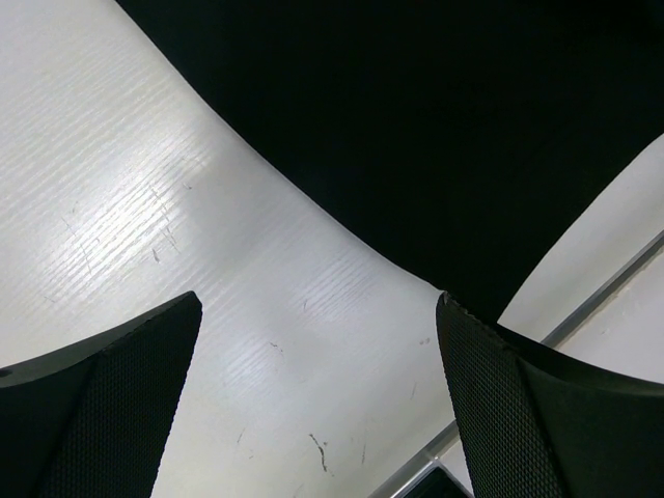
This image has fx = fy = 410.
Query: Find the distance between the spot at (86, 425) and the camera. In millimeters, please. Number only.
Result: 80
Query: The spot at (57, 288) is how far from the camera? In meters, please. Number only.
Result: 0.253
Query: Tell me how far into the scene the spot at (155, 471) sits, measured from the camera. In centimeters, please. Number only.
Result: 11.2
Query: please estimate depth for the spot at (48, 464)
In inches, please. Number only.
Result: 2.8
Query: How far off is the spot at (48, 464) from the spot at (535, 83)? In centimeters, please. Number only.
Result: 34.0
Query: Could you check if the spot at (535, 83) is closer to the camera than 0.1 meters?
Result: no
